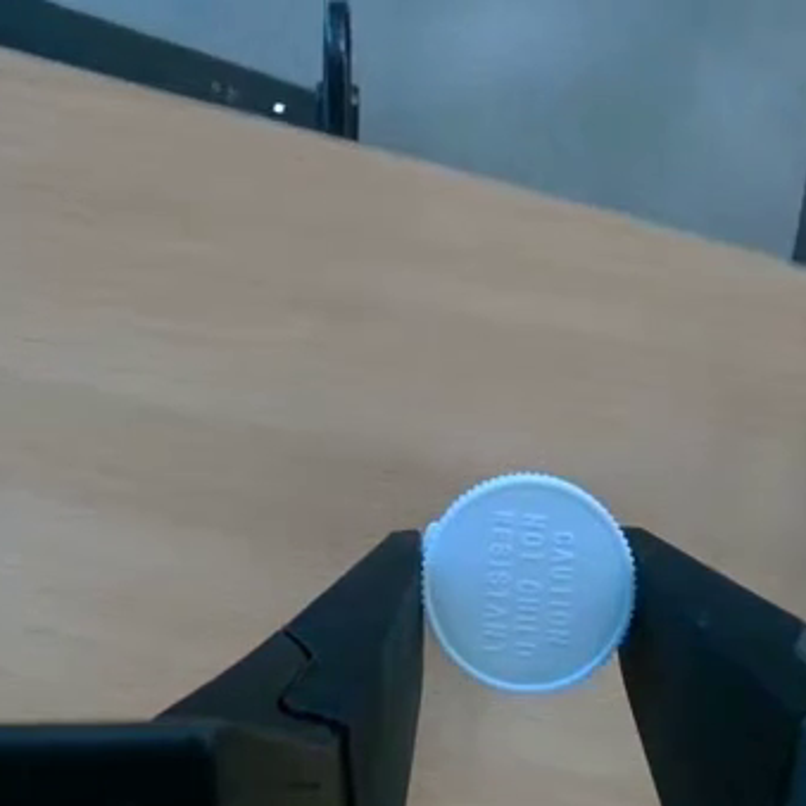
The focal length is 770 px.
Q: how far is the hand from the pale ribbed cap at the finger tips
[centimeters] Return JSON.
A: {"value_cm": 1.6}
